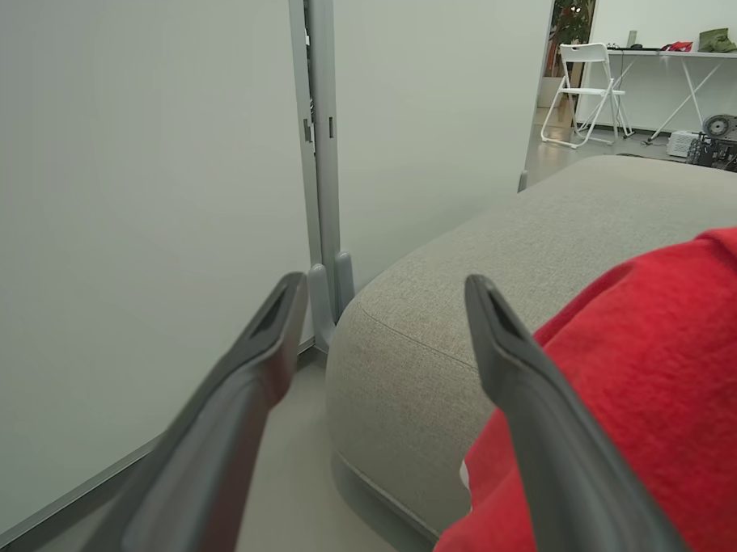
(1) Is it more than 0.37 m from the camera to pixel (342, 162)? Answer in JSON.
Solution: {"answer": true}
